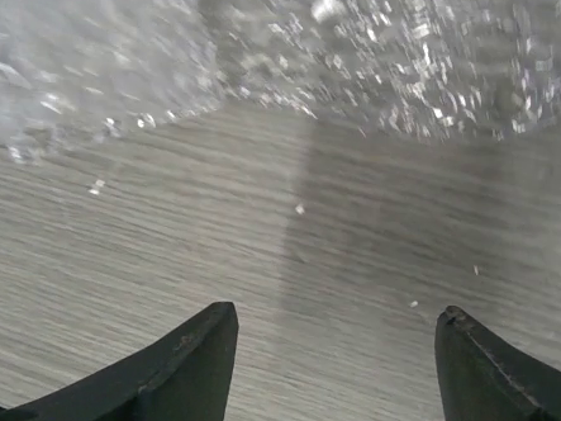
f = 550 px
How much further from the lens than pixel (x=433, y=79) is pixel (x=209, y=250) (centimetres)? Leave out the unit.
4.0
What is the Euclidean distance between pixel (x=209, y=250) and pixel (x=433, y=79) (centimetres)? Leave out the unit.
9.8
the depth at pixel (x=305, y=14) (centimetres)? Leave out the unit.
17.2
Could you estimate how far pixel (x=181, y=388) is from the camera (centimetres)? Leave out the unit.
10.2
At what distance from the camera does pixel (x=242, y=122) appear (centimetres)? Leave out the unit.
18.7
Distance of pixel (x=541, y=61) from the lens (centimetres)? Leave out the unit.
15.0
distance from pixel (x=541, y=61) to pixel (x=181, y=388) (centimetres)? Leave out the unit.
12.8
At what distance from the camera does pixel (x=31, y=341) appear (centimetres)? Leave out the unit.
24.3
